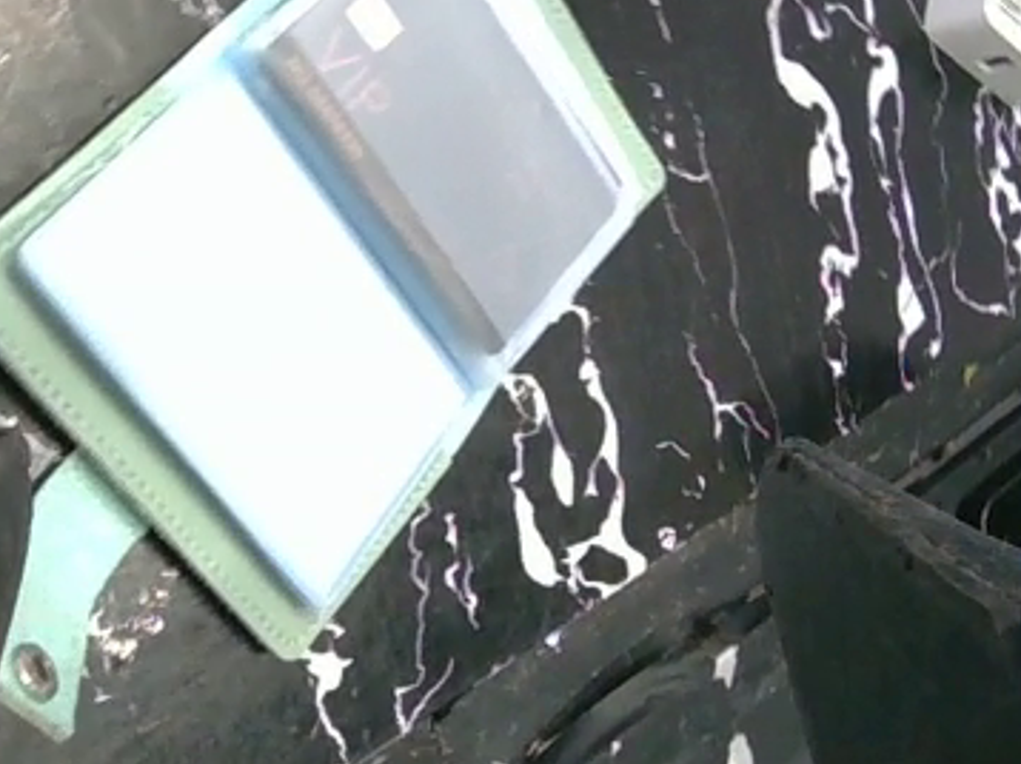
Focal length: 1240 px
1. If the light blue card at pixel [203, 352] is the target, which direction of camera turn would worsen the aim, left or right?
Right.
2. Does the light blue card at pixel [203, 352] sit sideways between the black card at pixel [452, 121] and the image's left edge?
Yes.
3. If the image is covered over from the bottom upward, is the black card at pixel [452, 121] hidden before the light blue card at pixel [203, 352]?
No.
